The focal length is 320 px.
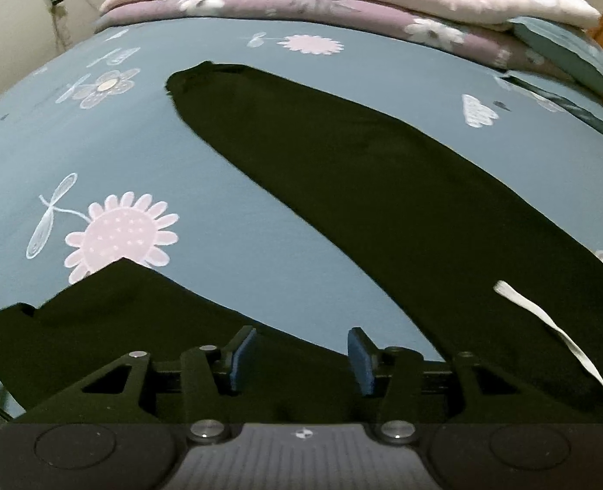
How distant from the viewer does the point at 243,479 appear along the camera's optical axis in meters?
0.04

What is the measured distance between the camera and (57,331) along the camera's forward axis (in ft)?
0.69

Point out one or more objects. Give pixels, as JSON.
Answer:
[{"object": "grey-blue pillow", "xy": [575, 57]}, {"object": "dangling cable", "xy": [55, 9]}]

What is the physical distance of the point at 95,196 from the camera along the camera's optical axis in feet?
1.11

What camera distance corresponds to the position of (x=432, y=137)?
0.41 m

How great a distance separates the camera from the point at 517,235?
0.993ft

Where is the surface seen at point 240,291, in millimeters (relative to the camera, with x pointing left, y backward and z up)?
(52, -267, -39)

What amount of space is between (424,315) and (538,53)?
2.826ft

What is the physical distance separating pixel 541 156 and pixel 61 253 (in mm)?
696

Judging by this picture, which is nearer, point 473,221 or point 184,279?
point 184,279

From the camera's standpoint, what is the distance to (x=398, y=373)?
7.9cm

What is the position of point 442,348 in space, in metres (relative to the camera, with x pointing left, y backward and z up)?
(-0.112, -0.230, -0.081)

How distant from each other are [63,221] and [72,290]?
0.413 feet

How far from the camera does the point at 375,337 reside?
0.796ft

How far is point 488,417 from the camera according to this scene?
5.1 cm

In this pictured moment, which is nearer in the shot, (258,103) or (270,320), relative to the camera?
(270,320)

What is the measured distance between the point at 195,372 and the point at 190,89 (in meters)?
0.50

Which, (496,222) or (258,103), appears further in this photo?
(258,103)
